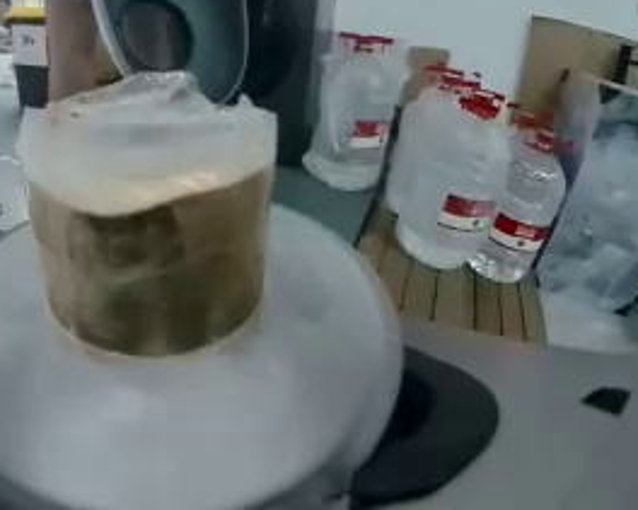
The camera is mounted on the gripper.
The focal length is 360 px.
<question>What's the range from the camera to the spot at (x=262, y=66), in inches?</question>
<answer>47.4 inches</answer>
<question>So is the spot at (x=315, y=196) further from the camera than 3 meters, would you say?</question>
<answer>Nope</answer>
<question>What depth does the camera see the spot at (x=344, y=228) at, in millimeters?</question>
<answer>1220 millimeters</answer>
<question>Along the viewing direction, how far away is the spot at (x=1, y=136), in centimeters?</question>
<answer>110.4 centimeters</answer>
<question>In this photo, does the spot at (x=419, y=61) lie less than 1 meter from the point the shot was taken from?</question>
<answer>Nope</answer>
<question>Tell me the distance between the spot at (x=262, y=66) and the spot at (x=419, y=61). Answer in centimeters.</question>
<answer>89.6 centimeters</answer>
